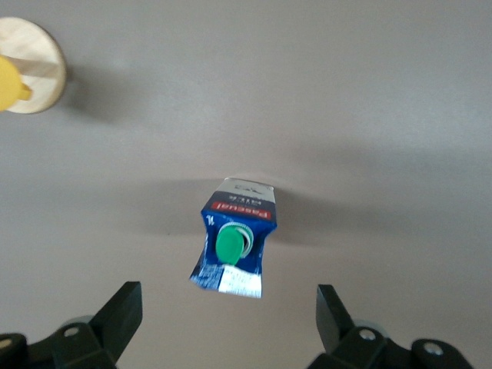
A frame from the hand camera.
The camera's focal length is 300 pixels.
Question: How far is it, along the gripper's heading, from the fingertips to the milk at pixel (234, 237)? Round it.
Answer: 4 inches.

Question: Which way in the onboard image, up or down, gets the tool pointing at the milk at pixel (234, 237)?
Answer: Up.

